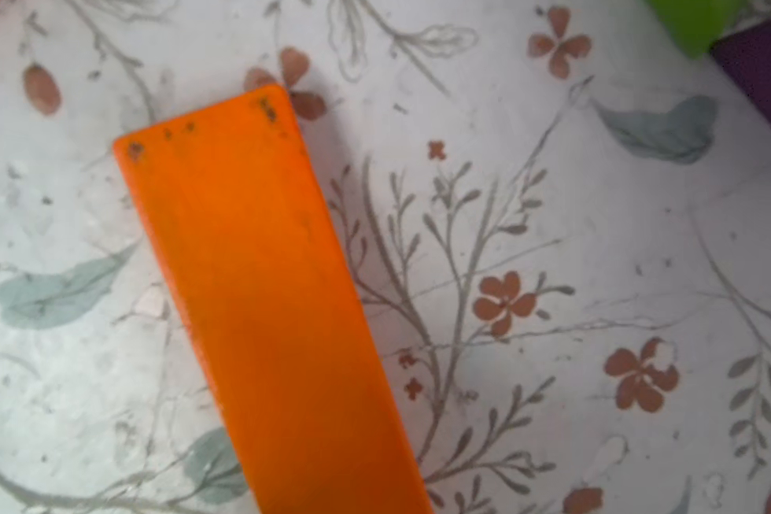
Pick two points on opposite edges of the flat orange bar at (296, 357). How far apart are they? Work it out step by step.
True size ≈ 2.8 cm
Edges: (211, 390), (370, 330)
Apparent size = √((370 - 211)² + (390 - 330)²) = 170 px
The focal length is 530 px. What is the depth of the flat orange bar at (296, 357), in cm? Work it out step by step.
Depth = focal length × true size / apparent size = 530 × 2.8 / 170 = 8.7 cm
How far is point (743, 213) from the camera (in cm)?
11.6
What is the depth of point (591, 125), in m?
0.108
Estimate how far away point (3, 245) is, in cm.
9.5
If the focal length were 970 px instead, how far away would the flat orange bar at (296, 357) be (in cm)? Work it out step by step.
Depth = focal length × true size / apparent size = 970 × 2.8 / 170 = 16.0 cm
